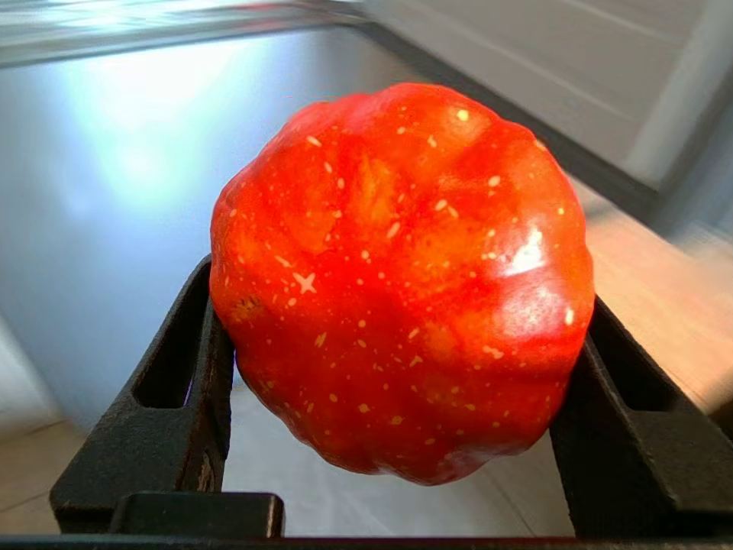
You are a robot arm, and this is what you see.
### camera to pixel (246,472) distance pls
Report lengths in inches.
40.0

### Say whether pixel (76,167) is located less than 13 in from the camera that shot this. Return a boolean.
False

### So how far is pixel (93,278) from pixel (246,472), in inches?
19.9

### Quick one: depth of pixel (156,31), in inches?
23.4

